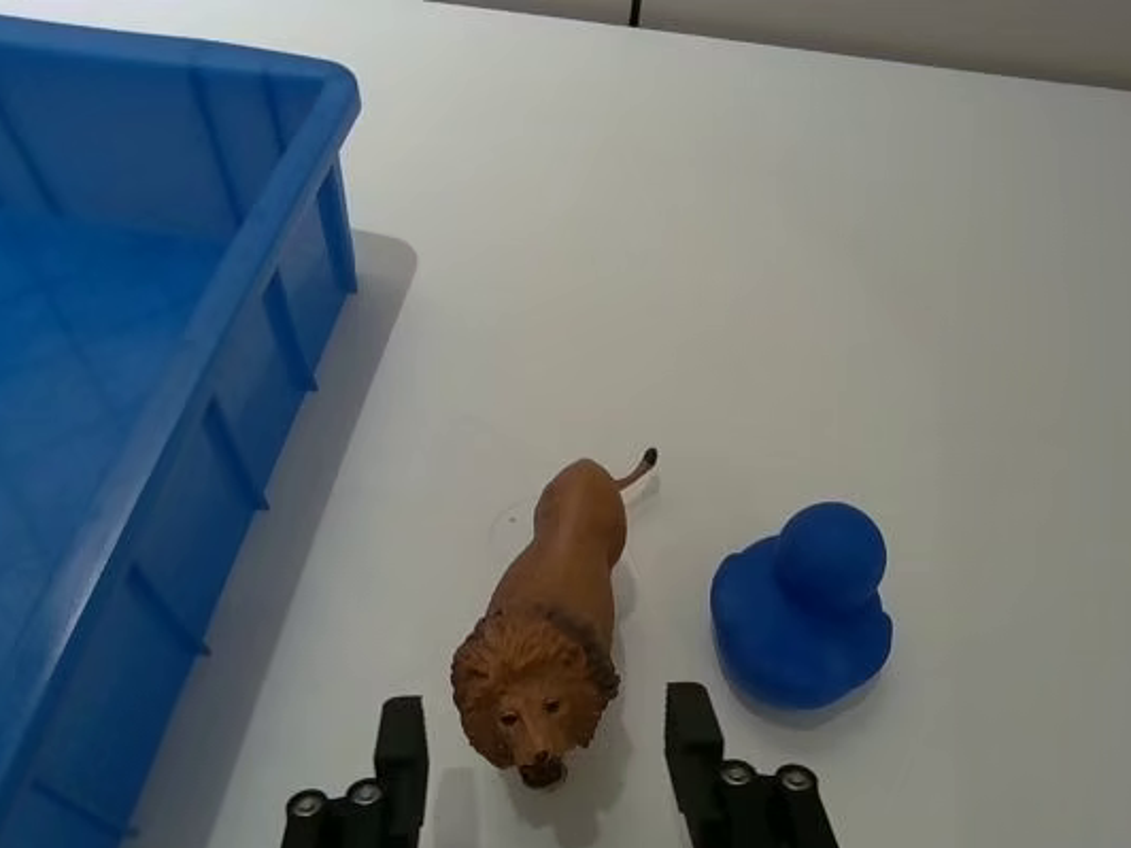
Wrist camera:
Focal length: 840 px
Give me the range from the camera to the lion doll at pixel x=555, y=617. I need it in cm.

The lion doll at pixel x=555, y=617 sits about 16.7 cm away.

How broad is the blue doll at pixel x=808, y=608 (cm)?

Somewhere near 4.1 cm.

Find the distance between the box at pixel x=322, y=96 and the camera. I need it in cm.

23.9 cm.

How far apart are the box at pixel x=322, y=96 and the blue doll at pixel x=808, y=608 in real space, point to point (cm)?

I get 19.5 cm.

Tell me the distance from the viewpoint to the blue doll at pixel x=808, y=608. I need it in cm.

About 20.4 cm from the camera.

